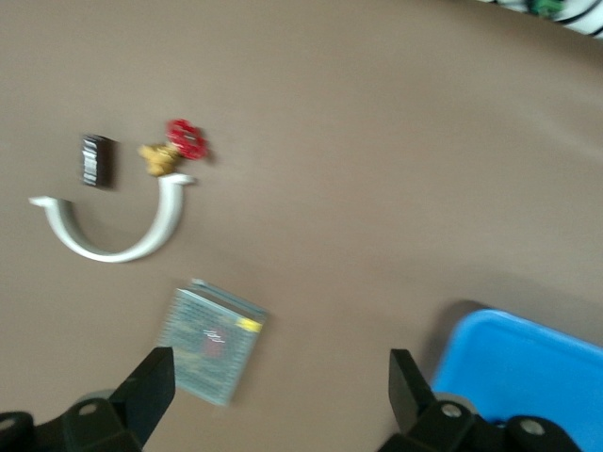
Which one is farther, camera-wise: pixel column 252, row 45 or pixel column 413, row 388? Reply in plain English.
Between pixel column 252, row 45 and pixel column 413, row 388, the one lying at greater depth is pixel column 252, row 45.
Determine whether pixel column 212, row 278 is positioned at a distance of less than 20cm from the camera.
Nope.
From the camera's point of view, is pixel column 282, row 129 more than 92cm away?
Nope.
